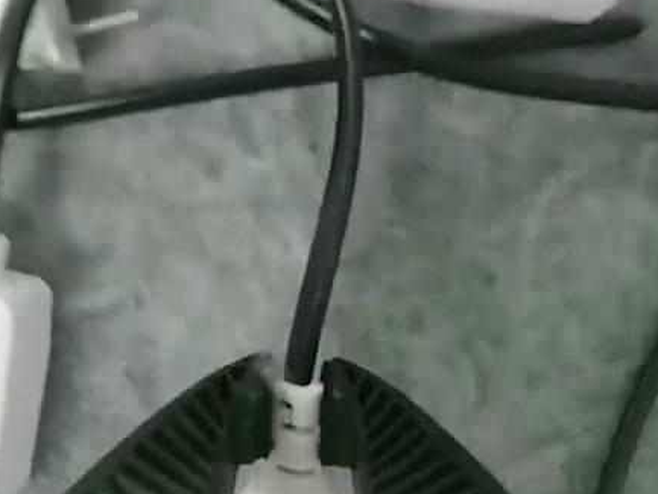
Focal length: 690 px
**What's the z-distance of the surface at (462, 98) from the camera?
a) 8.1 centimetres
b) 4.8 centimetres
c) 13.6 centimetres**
c) 13.6 centimetres

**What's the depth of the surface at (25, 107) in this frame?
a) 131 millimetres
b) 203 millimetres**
a) 131 millimetres

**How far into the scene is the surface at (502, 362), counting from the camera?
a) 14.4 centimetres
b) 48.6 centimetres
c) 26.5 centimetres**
a) 14.4 centimetres

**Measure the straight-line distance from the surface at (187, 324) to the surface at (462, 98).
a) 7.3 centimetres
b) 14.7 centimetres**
a) 7.3 centimetres

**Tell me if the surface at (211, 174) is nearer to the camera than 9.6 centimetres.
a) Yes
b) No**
b) No

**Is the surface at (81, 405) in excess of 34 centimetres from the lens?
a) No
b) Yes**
a) No

